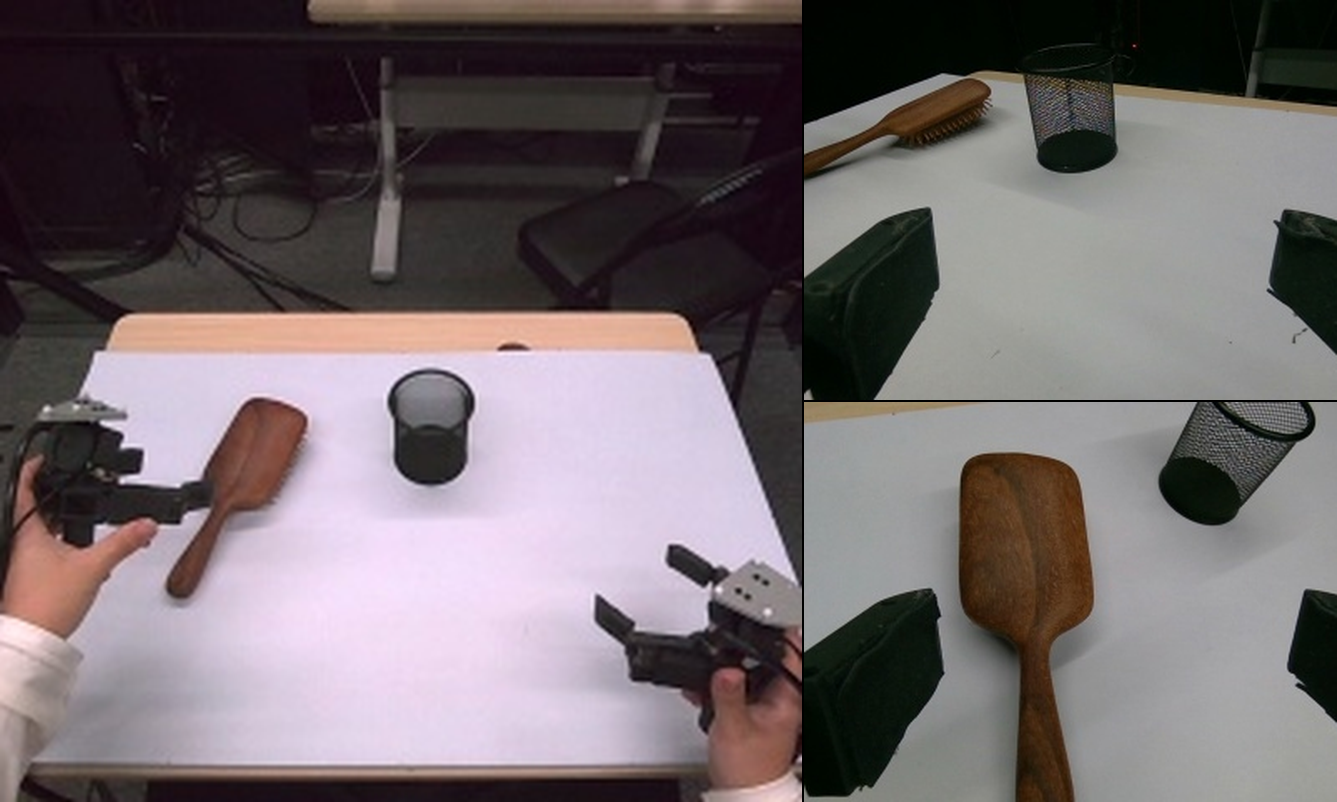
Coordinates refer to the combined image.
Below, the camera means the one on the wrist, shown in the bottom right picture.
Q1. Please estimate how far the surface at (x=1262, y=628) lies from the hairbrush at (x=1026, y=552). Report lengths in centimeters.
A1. about 19.6cm

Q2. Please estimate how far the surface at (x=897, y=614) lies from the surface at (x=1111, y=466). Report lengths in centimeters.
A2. about 30.8cm

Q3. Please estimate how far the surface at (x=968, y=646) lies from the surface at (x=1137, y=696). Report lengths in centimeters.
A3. about 11.3cm

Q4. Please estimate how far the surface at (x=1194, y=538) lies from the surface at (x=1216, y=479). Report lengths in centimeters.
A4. about 5.1cm

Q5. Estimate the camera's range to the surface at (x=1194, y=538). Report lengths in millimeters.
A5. about 311mm

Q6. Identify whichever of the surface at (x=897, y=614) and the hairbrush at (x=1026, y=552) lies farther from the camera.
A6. the hairbrush at (x=1026, y=552)

